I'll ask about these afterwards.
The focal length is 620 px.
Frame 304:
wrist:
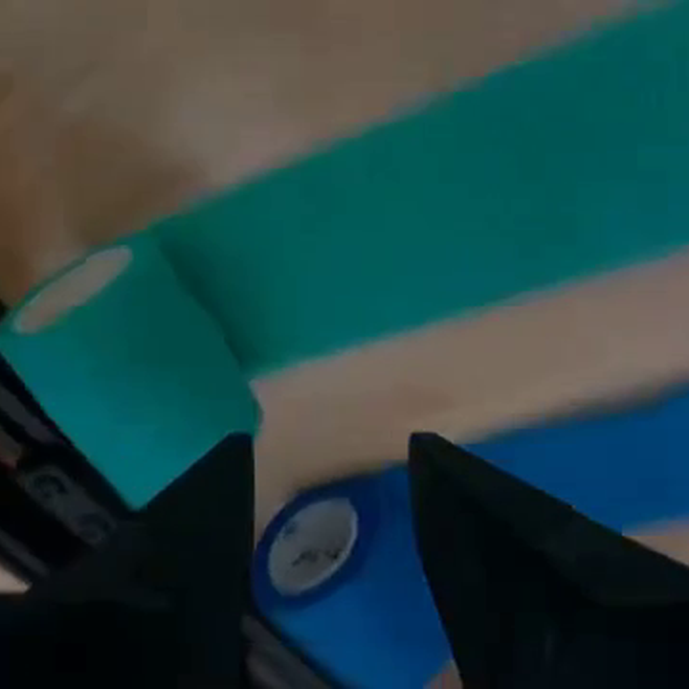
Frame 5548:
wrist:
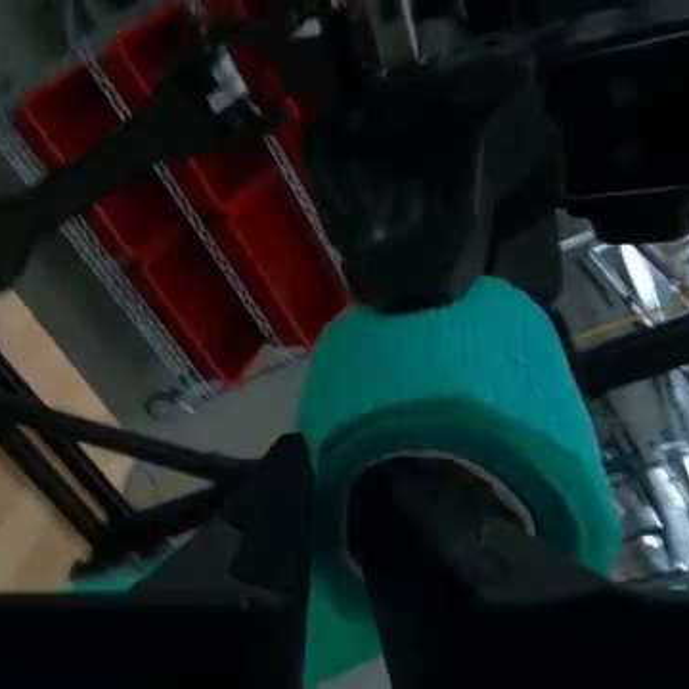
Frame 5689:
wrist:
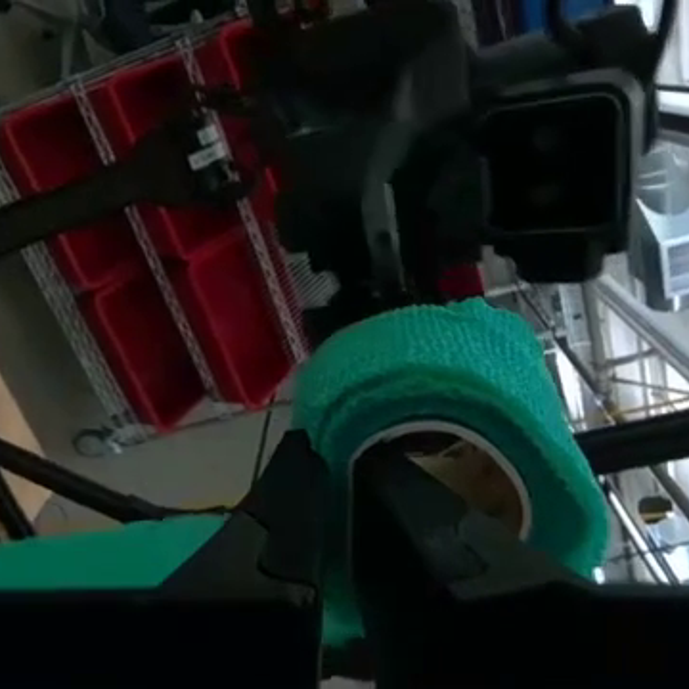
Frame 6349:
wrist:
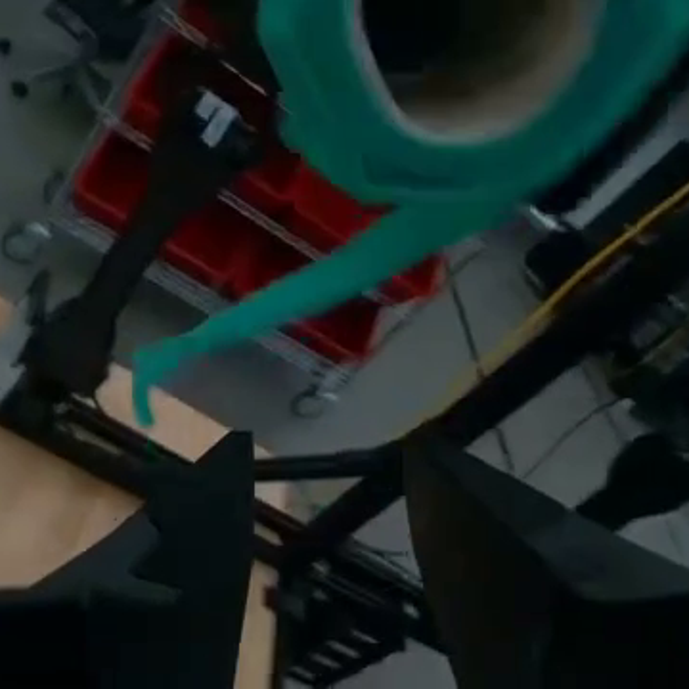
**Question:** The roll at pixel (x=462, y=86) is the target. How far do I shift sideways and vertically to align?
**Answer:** 1.8 cm right and 6.1 cm up

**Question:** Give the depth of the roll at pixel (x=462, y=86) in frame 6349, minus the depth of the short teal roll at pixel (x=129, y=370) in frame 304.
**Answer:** -3.6 cm

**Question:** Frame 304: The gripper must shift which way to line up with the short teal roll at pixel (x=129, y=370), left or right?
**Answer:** Left

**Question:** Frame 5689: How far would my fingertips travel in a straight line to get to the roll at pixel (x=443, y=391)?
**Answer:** ~2.5 cm

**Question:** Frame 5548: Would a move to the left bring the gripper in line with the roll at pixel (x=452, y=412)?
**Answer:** No

